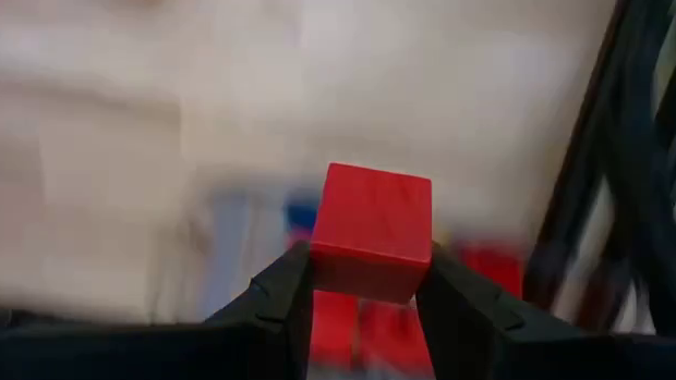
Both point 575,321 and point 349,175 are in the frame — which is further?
point 575,321

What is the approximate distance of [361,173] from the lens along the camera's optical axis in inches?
4.13

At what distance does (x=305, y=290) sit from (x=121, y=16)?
0.25 meters

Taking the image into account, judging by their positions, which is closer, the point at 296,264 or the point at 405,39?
the point at 296,264

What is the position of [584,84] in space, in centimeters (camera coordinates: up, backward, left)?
(7.3, -24.4, -17.1)

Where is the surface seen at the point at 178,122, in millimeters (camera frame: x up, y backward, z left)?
(48, -248, 113)

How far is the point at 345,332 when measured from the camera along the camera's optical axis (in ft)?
0.80

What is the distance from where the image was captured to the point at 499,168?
258mm

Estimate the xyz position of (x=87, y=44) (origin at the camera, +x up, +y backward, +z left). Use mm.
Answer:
(99, -236, 169)

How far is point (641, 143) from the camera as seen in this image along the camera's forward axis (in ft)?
0.68

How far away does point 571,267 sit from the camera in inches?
10.14

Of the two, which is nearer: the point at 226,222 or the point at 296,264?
the point at 296,264

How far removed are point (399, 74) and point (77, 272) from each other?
29.1 centimetres

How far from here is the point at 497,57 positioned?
23.9cm

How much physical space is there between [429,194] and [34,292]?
0.34 meters

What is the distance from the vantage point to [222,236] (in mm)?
269

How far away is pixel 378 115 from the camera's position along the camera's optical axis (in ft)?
0.81

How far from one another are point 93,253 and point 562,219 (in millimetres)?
356

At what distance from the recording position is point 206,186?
25.9cm

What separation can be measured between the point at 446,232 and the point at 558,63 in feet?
0.46

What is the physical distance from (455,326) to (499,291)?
1.2cm
